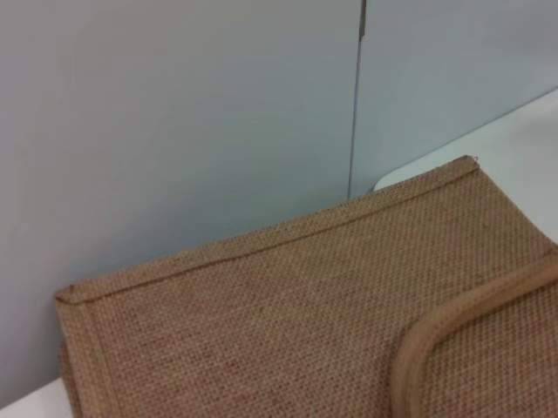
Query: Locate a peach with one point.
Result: I'd need a view that shows the peach, and this one doesn't.
